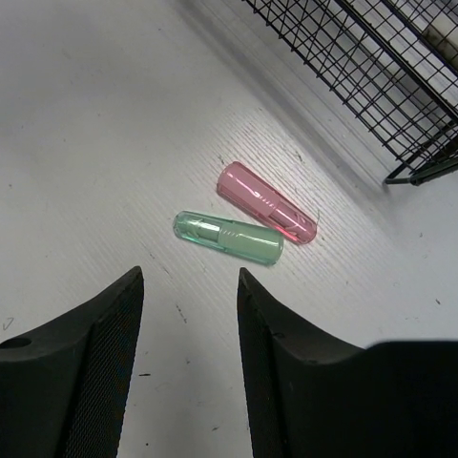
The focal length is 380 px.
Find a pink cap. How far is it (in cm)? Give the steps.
Location: (241, 186)
Edges: (222, 173), (311, 239)
Apparent size = √((311 - 222)² + (239 - 173)²) = 111 px
Physical size ≈ 8.4 cm
Depth = focal length × physical size / apparent size = 380 × 8.4 / 111 = 28.8 cm
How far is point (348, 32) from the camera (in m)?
0.295
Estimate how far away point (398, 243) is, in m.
0.285
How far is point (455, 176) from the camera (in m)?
0.284
